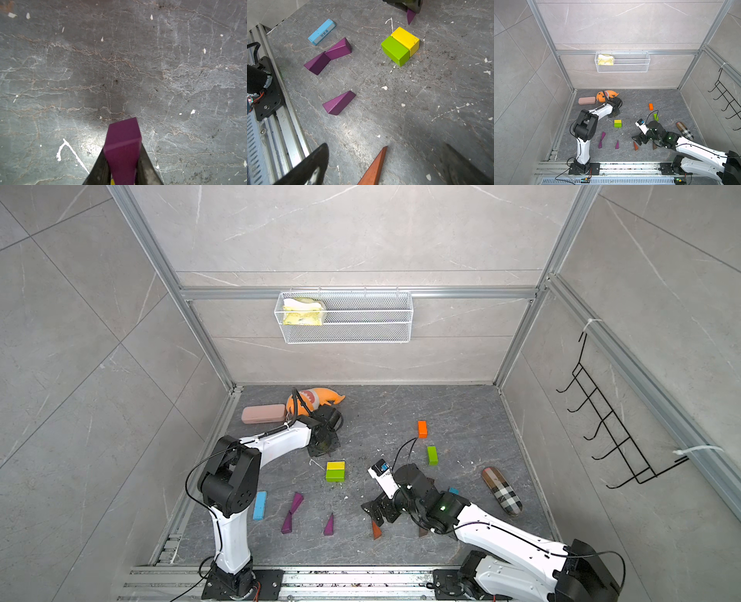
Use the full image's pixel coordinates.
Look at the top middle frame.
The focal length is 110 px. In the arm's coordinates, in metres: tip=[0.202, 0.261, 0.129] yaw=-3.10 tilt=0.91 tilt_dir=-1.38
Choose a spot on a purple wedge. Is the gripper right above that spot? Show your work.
Purple wedge: at (410, 17)
Where the gripper would land: (400, 144)
Gap right in the image ≈ 0.037 m
Gap up in the image ≈ 0.243 m
Image right, in the arm's axes = (cos(yaw), sin(yaw)) = (cos(-3.10), sin(-3.10)) = (-0.999, -0.042)
Image up, in the arm's axes = (-sin(yaw), cos(yaw)) = (0.042, -0.999)
Move = gap right * image right + gap up * image up = 0.037 * (-0.999, -0.042) + 0.243 * (0.042, -0.999) = (-0.027, -0.244) m
New position = tip + move = (0.202, 0.261) + (-0.027, -0.244) = (0.175, 0.017) m
Distance to move = sqrt((-0.027)^2 + (-0.244)^2) = 0.245 m
Lined up (within 0.02 m)? 0.245 >= 0.02, so no
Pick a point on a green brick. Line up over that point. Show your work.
Green brick: at (395, 50)
Where the gripper would land: (400, 144)
Gap right in the image ≈ 0.001 m
Gap up in the image ≈ 0.165 m
Image right, in the arm's axes = (cos(yaw), sin(yaw)) = (cos(-3.10), sin(-3.10)) = (-0.999, -0.042)
Image up, in the arm's axes = (-sin(yaw), cos(yaw)) = (0.042, -0.999)
Move = gap right * image right + gap up * image up = 0.001 * (-0.999, -0.042) + 0.165 * (0.042, -0.999) = (0.006, -0.165) m
New position = tip + move = (0.202, 0.261) + (0.006, -0.165) = (0.208, 0.096) m
Distance to move = sqrt(0.006^2 + (-0.165)^2) = 0.165 m
Lined up before moving (within 0.02 m)? 0.165 >= 0.02, so no
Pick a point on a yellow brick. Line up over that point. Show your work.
Yellow brick: at (405, 38)
Where the gripper would land: (400, 144)
Gap right in the image ≈ 0.021 m
Gap up in the image ≈ 0.191 m
Image right, in the arm's axes = (cos(yaw), sin(yaw)) = (cos(-3.10), sin(-3.10)) = (-0.999, -0.042)
Image up, in the arm's axes = (-sin(yaw), cos(yaw)) = (0.042, -0.999)
Move = gap right * image right + gap up * image up = 0.021 * (-0.999, -0.042) + 0.191 * (0.042, -0.999) = (-0.013, -0.192) m
New position = tip + move = (0.202, 0.261) + (-0.013, -0.192) = (0.189, 0.069) m
Distance to move = sqrt((-0.013)^2 + (-0.192)^2) = 0.192 m
Lined up before moving (within 0.02 m)? 0.192 >= 0.02, so no
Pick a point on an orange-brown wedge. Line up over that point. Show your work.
Orange-brown wedge: at (374, 168)
Where the gripper would land: (400, 144)
Gap right in the image ≈ -0.037 m
Gap up in the image ≈ -0.029 m
Image right, in the arm's axes = (cos(yaw), sin(yaw)) = (cos(-3.10), sin(-3.10)) = (-0.999, -0.042)
Image up, in the arm's axes = (-sin(yaw), cos(yaw)) = (0.042, -0.999)
Move = gap right * image right + gap up * image up = -0.037 * (-0.999, -0.042) + (-0.029) * (0.042, -0.999) = (0.036, 0.031) m
New position = tip + move = (0.202, 0.261) + (0.036, 0.031) = (0.238, 0.292) m
Distance to move = sqrt(0.036^2 + 0.031^2) = 0.048 m
Lined up before moving (within 0.02 m)? 0.048 >= 0.02, so no
